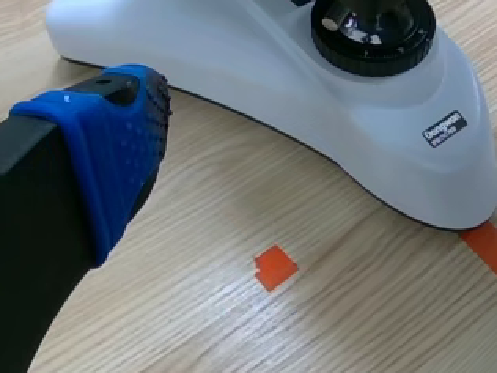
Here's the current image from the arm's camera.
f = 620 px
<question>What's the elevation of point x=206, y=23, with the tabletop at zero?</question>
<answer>5.9 centimetres.</answer>
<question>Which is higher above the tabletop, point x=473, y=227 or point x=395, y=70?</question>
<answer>Point x=395, y=70.</answer>
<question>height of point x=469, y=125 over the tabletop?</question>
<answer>5.4 centimetres.</answer>
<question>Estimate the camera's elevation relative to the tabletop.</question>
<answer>30.9 centimetres.</answer>
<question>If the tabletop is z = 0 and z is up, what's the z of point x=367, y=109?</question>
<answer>6.3 centimetres.</answer>
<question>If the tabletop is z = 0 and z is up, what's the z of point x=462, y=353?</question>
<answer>0.0 centimetres.</answer>
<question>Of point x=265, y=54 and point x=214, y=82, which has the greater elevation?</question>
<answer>Point x=265, y=54.</answer>
